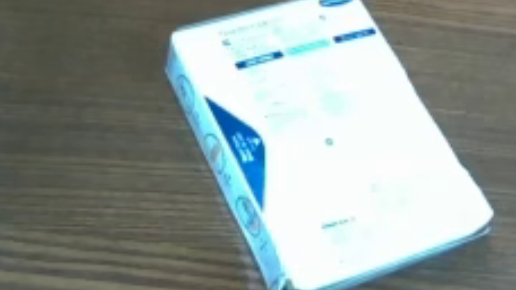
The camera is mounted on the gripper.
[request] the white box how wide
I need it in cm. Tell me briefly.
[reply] 8.0 centimetres wide.
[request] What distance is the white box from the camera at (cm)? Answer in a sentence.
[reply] The depth is 24.9 centimetres.
